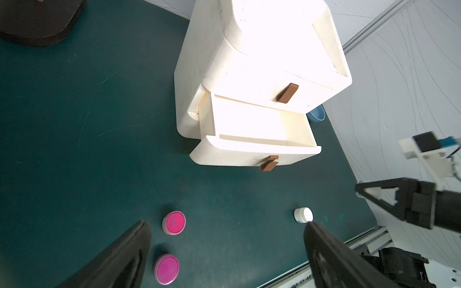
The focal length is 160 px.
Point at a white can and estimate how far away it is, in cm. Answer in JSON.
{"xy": [303, 213], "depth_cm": 40.9}
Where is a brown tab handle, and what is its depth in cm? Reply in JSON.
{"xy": [287, 93], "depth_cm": 26.4}
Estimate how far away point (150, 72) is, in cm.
38.3
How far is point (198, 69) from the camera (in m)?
0.252
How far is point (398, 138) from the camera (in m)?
0.605
